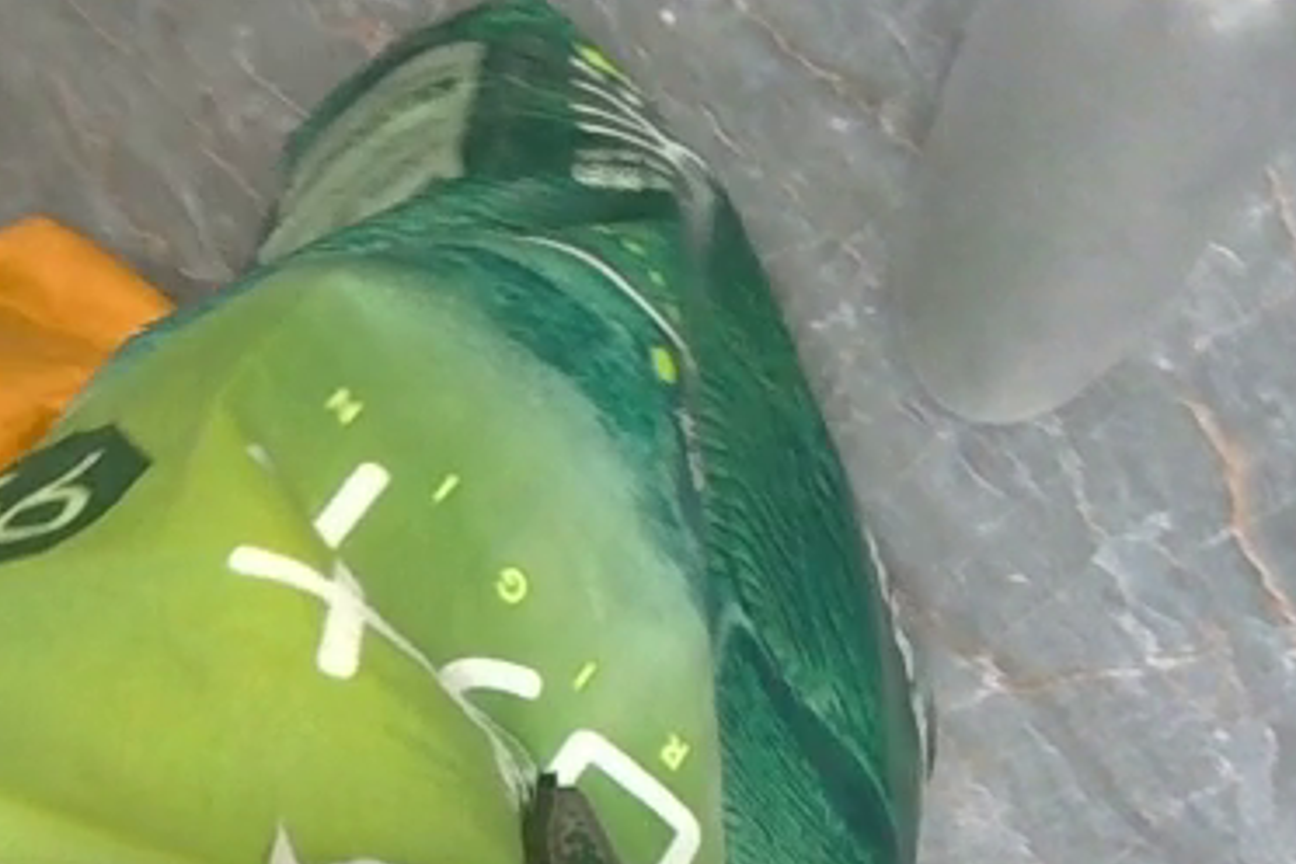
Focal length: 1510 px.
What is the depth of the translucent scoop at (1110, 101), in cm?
25.9
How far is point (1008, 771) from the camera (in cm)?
36.3
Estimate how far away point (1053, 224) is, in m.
0.27
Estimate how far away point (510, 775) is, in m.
0.13
